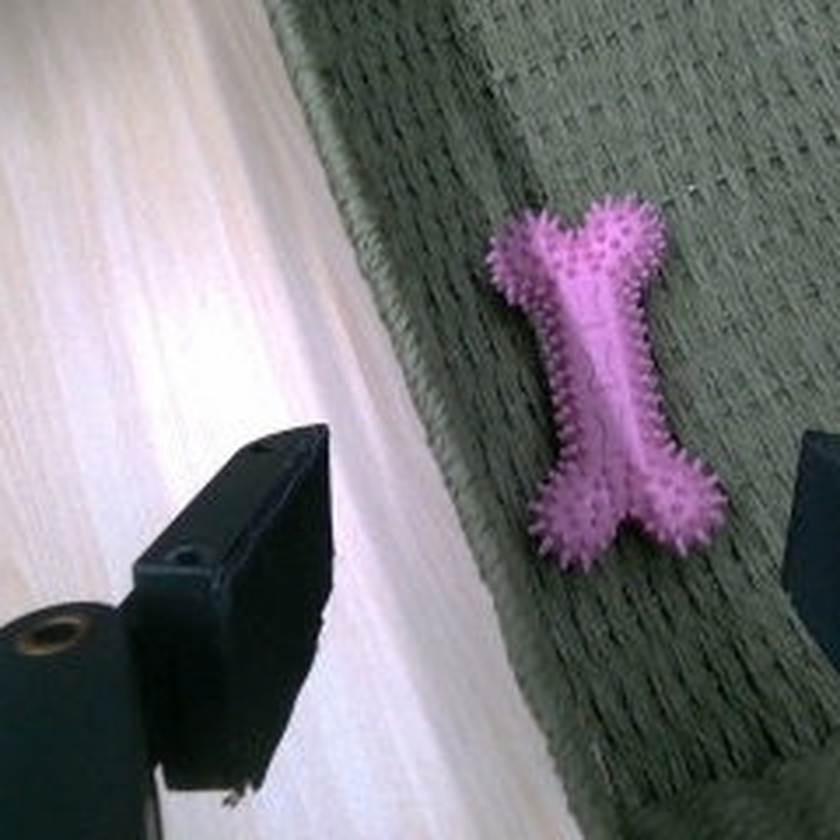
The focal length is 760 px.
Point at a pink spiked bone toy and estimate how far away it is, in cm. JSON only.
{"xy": [575, 274], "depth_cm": 24.1}
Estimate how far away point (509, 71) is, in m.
0.292
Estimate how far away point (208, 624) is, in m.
0.068
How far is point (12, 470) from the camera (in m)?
0.288
